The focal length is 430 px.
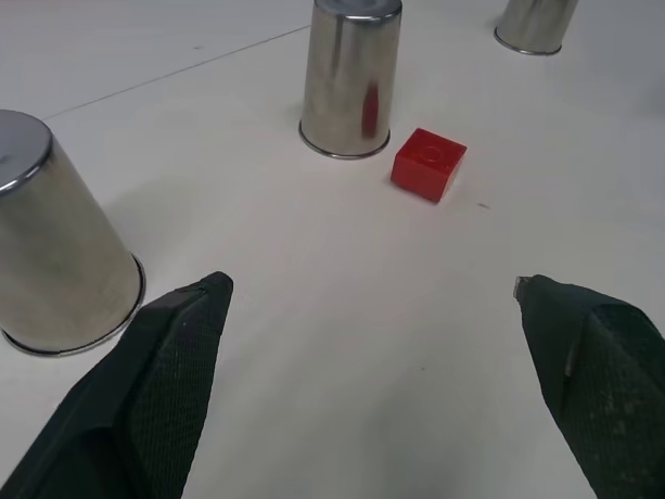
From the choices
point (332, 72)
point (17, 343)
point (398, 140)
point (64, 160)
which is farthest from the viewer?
point (398, 140)

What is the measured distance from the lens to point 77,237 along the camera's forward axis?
0.159 metres

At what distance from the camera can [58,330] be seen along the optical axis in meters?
0.174

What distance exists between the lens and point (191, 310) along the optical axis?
0.078 m

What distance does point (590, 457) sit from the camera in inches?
2.80

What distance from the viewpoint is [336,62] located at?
9.00 inches

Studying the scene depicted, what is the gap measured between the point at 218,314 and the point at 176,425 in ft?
0.094

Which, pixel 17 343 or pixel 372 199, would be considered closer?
pixel 17 343

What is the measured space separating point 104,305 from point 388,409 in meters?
0.126

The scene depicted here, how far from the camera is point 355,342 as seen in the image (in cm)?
18.9

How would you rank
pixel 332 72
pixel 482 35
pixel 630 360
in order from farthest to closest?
pixel 482 35, pixel 332 72, pixel 630 360

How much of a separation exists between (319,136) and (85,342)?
170mm

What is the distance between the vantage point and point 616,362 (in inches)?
2.54

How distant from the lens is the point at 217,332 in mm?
94

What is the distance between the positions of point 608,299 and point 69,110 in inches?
12.71

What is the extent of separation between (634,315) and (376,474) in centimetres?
11.3

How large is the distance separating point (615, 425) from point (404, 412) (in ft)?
0.349

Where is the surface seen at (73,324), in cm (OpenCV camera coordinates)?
(-10.7, 3.1, 17.5)

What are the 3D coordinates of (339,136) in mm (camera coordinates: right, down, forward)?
(4, -69, 261)

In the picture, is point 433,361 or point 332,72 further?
point 332,72

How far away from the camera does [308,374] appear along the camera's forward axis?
17.9 cm

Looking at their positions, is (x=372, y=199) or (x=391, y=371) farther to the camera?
(x=372, y=199)

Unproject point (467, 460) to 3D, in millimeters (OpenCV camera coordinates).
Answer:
(44, 70, 139)
